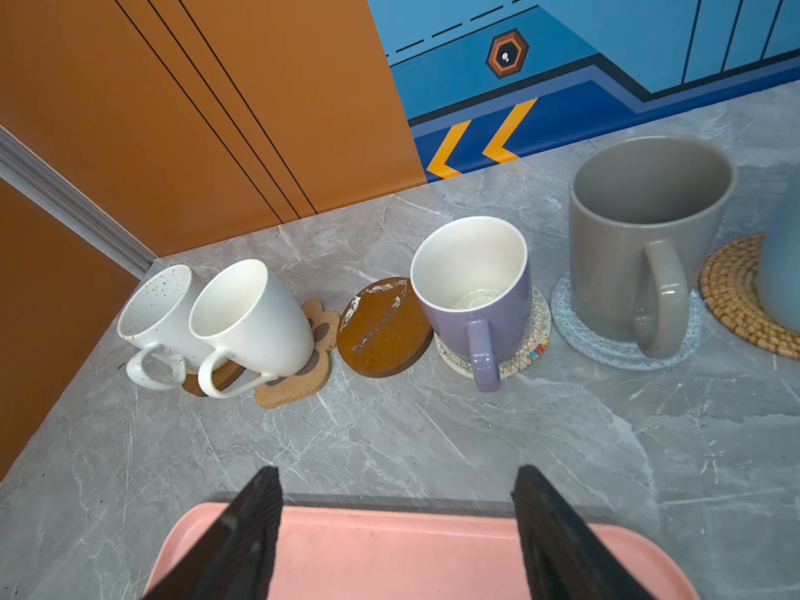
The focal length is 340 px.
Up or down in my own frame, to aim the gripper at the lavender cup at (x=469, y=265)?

down

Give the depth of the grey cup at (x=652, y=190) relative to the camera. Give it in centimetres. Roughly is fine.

23

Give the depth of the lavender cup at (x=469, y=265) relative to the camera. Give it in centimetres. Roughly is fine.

30

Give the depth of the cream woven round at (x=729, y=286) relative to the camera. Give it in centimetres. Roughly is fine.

26

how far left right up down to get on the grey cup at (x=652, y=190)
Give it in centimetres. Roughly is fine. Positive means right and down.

[17, -4]

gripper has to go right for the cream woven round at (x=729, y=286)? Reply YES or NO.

YES

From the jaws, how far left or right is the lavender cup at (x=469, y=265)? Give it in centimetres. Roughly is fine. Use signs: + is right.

6

